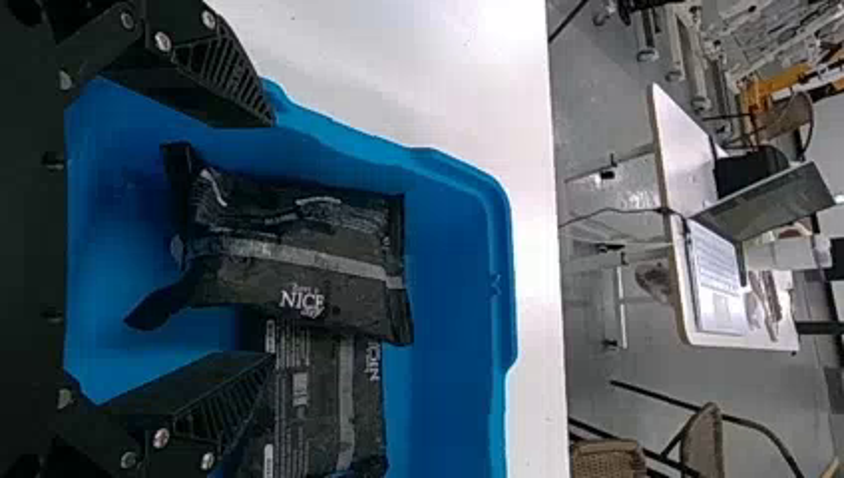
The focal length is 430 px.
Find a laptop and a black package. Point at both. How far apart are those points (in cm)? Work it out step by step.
Laptop: pixel (789, 194), depth ≈ 91.1 cm
Black package: pixel (289, 247), depth ≈ 20.2 cm
Difference across the image ≈ 83.8 cm
Depth difference = 91.1 - 20.2 = 70.9 cm
Distance = sqrt(difference across the image^2 + depth difference^2) = sqrt(83.8^2 + 70.9^2) = 109.8 cm
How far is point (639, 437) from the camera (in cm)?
213.0
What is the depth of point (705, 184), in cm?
113.7
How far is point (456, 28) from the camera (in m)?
0.41
